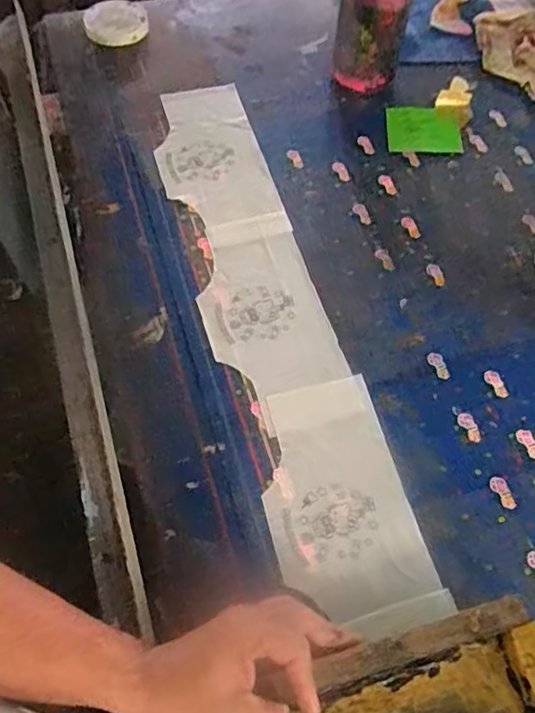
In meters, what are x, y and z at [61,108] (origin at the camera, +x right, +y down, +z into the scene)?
(-0.292, -0.351, 0.856)

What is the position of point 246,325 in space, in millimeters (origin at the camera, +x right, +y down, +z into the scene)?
(-23, -34, 658)

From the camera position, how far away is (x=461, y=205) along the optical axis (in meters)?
0.77

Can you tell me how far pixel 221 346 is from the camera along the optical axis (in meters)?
0.64

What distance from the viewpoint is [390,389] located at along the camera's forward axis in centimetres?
62.1

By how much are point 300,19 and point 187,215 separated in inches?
18.59

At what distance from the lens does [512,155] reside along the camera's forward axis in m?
0.82

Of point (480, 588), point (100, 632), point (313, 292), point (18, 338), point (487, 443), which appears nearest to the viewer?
point (100, 632)

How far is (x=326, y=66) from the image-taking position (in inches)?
36.01

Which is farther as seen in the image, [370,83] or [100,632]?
[370,83]

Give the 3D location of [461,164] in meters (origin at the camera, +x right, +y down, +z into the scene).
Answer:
(0.267, -0.262, 0.810)

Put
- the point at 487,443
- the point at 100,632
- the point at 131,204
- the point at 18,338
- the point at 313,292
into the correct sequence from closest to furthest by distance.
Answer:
1. the point at 100,632
2. the point at 487,443
3. the point at 313,292
4. the point at 131,204
5. the point at 18,338

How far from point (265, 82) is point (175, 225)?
0.32 metres

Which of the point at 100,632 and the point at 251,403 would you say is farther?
the point at 251,403

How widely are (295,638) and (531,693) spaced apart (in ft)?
0.62

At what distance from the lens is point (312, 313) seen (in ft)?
2.19

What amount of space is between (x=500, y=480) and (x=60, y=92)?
0.80 metres

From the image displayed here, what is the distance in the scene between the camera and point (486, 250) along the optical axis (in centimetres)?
72.8

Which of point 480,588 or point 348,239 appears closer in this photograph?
point 480,588

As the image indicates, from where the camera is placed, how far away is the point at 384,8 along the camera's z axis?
0.78 m

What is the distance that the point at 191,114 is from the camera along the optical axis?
839 mm

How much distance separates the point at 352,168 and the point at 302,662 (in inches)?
24.41

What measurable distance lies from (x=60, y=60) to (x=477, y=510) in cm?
87.4
